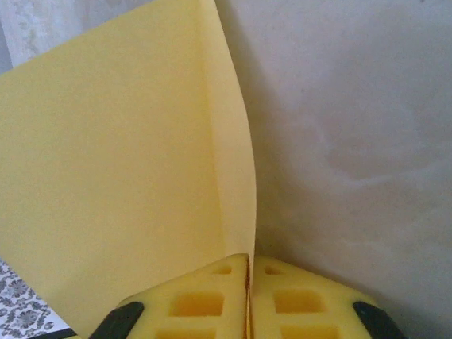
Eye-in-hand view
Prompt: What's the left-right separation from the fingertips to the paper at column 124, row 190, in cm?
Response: 3.9 cm to the left

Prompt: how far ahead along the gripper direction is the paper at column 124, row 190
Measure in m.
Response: 0.013 m

